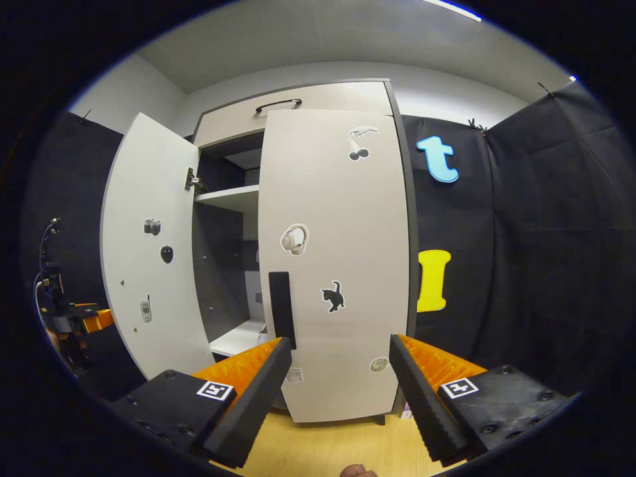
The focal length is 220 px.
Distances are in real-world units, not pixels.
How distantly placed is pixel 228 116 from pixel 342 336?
0.642 meters

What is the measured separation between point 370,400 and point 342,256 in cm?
40.3

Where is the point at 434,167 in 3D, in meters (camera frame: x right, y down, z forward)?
(0.541, -0.386, 0.845)

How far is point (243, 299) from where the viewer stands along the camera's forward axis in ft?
2.268

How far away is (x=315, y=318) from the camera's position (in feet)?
1.209

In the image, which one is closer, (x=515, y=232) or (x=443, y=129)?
(x=515, y=232)

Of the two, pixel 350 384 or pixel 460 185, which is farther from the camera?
pixel 460 185

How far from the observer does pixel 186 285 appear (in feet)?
1.375

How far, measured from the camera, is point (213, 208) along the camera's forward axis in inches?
22.04

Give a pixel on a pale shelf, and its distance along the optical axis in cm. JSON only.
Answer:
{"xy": [232, 197], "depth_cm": 49.9}

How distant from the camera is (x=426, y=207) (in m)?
0.854

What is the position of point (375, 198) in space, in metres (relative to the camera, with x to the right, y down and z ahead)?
(0.103, -0.082, 0.364)

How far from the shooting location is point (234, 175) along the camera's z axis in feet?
2.181

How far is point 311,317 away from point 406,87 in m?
1.513

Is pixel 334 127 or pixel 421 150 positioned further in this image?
pixel 421 150

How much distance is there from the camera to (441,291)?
83.0 cm

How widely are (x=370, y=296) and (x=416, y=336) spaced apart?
2.427 feet

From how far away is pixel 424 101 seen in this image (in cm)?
91.1

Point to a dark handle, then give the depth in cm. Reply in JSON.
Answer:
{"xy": [282, 308], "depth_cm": 35.9}
